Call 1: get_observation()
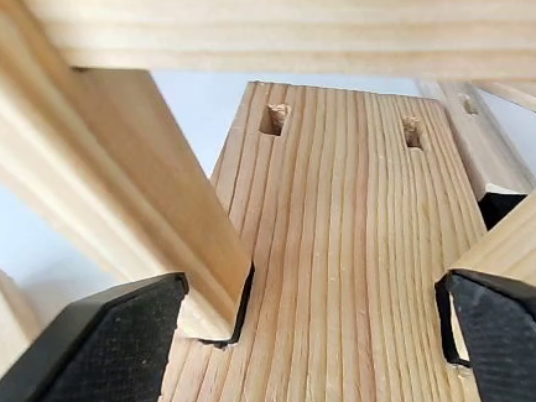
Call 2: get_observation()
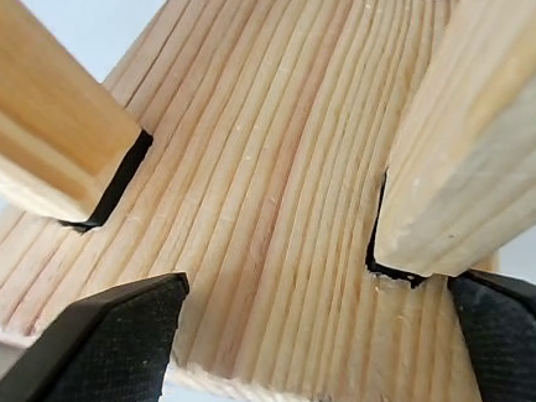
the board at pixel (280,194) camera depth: 12 cm
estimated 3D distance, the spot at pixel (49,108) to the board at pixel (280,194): 6 cm
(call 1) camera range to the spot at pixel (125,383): 7 cm
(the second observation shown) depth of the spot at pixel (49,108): 11 cm
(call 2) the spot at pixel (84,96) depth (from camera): 11 cm
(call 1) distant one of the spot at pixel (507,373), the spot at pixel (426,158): the spot at pixel (426,158)
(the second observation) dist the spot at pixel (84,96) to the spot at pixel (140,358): 8 cm
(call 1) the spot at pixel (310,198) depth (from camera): 18 cm
